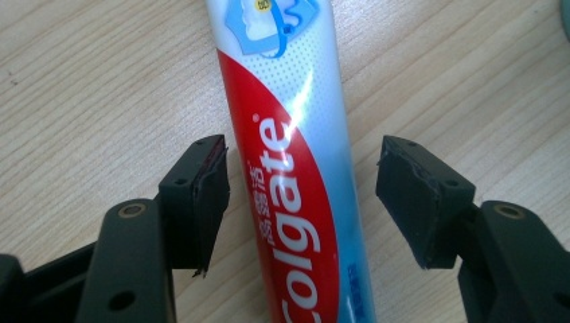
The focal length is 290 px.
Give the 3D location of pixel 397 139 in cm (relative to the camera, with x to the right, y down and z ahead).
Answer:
(3.7, -0.7, 9.7)

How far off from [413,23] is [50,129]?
0.16m

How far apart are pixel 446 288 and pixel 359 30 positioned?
12.0 cm

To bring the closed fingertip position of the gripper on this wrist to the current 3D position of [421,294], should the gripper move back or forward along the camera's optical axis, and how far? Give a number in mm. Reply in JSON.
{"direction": "forward", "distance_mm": 18}

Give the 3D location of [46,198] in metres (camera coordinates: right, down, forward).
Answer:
(-0.099, 0.015, 0.120)

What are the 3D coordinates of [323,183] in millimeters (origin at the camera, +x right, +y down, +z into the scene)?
(12, 7, 94)

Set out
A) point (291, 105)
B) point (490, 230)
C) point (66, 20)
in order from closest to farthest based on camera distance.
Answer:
point (490, 230), point (291, 105), point (66, 20)

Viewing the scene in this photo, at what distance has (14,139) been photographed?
11.8 cm

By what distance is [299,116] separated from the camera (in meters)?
0.09

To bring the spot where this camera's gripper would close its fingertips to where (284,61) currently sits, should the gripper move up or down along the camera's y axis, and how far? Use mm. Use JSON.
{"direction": "up", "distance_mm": 34}

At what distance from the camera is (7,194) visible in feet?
0.39

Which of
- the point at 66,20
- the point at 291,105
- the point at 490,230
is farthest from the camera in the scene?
the point at 66,20

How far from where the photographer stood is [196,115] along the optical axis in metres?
0.12

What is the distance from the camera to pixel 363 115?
12.4 cm

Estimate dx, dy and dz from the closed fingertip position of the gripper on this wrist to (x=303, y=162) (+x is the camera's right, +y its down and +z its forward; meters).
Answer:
(-0.004, -0.002, -0.019)

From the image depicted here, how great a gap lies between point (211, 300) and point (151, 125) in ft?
0.26

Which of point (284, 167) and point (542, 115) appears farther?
point (542, 115)

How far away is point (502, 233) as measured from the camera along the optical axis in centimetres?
6.2

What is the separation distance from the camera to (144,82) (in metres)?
0.12

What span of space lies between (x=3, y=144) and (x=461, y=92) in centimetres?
19.3

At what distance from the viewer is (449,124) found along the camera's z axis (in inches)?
4.96

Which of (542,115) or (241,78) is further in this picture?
(542,115)

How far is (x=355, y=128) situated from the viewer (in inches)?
4.90

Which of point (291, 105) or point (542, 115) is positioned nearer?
point (291, 105)

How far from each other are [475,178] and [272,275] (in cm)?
10.0

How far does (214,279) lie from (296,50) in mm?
98

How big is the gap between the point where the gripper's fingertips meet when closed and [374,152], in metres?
0.03
